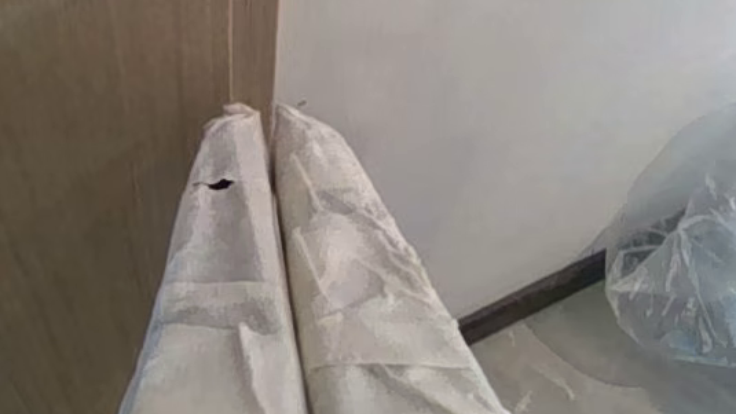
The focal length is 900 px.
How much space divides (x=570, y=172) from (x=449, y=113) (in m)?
0.201

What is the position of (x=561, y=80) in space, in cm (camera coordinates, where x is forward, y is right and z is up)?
(57.6, 11.4, 7.7)

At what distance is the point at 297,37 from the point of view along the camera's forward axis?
0.403 metres

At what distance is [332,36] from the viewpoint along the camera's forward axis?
0.417 m

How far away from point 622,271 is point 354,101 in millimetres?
518

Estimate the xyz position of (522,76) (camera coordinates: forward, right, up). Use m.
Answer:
(0.544, 0.086, 0.076)

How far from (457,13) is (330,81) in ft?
0.235

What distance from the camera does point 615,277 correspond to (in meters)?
0.910

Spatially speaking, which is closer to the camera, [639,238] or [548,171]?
[548,171]

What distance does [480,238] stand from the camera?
2.342 feet

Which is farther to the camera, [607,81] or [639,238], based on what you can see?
[639,238]

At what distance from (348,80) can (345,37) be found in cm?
3.3

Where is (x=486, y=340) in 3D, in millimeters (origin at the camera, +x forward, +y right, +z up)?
(877, 105, -123)

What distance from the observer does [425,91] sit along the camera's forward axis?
499mm

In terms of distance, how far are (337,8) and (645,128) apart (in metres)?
0.380

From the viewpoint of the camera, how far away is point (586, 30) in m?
0.546

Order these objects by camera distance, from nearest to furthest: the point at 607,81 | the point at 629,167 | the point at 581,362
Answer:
the point at 607,81 → the point at 629,167 → the point at 581,362

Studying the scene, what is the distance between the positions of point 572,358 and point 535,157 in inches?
11.41

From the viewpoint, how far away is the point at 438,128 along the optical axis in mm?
541

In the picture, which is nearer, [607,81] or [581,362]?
[607,81]

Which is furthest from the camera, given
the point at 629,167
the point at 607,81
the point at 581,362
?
the point at 581,362

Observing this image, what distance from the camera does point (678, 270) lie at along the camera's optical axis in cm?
83.4

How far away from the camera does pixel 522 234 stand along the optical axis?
29.74 inches
